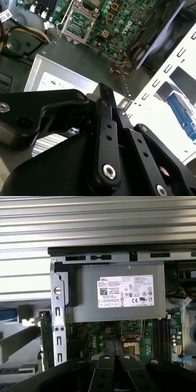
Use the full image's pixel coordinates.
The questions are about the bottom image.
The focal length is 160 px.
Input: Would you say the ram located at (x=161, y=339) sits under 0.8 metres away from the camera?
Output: yes
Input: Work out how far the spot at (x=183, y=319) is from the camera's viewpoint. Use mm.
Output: about 370 millimetres
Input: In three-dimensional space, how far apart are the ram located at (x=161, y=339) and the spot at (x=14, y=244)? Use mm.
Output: about 405 millimetres
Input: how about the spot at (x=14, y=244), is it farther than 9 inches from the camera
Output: yes
